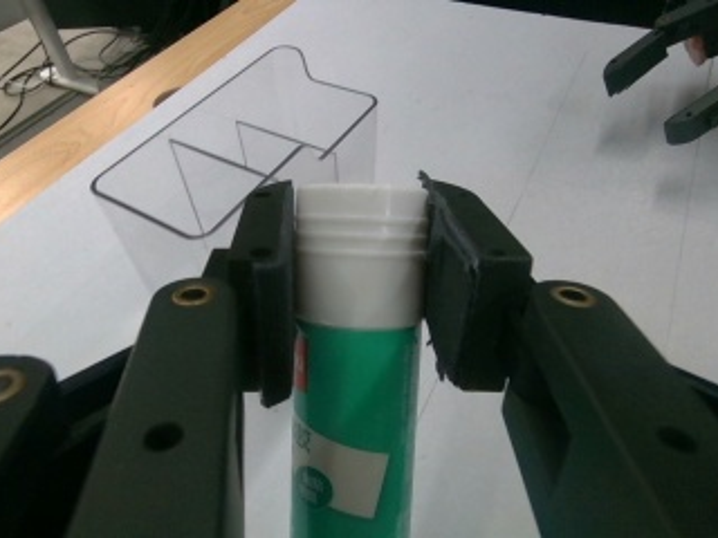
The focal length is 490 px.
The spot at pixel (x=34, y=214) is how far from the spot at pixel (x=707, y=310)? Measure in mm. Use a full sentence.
A string stretched from the spot at pixel (x=707, y=310) to the spot at pixel (x=34, y=214) would measure 411 millimeters.

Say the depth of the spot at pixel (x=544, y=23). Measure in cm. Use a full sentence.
The distance between the lens and the spot at pixel (x=544, y=23) is 48.4 centimeters.

